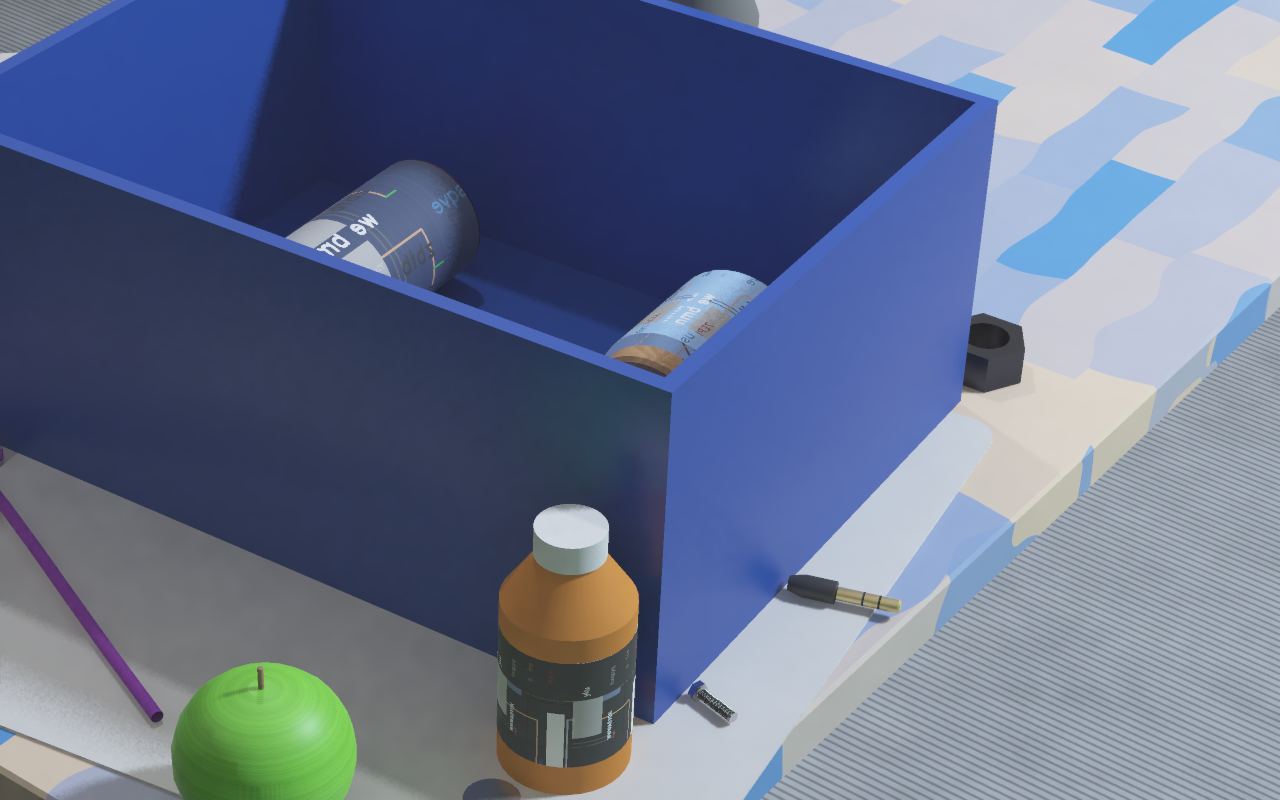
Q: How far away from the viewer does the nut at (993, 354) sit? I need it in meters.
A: 1.41 meters
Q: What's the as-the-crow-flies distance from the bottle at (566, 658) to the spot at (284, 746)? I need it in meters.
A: 0.12 meters
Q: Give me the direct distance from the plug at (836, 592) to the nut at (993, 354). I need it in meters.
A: 0.21 meters
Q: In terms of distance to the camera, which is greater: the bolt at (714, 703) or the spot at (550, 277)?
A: the spot at (550, 277)
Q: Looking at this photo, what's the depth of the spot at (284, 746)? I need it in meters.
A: 1.09 meters
